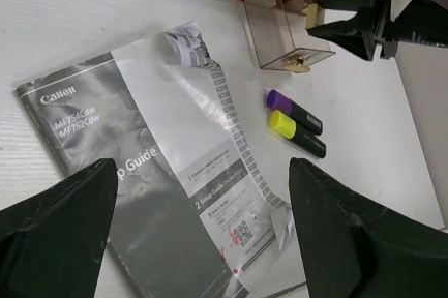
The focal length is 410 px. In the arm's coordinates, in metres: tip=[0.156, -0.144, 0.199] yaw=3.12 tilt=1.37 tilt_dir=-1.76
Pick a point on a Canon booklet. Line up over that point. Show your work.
Canon booklet: at (142, 211)
Going straight down, the gripper lands at: (29, 233)
Offset right in the picture ≈ 0.084 m
Offset up in the picture ≈ 0.026 m
Picture right, in the arm's axes = (cos(yaw), sin(yaw)) = (cos(3.12), sin(3.12)) = (-1.000, 0.022)
Picture up, in the arm's axes = (-sin(yaw), cos(yaw)) = (-0.022, -1.000)
Move = offset right · picture right + offset up · picture up = 0.084 · (-1.000, 0.022) + 0.026 · (-0.022, -1.000) = (-0.085, -0.024) m
Target = tip + move = (0.156, -0.144) + (-0.085, -0.024) = (0.071, -0.168) m
Length of the move = √((-0.085)² + (-0.024)²) = 0.088 m
Lined up to begin with (within 0.02 m)? 0.088 ≥ 0.02, so no
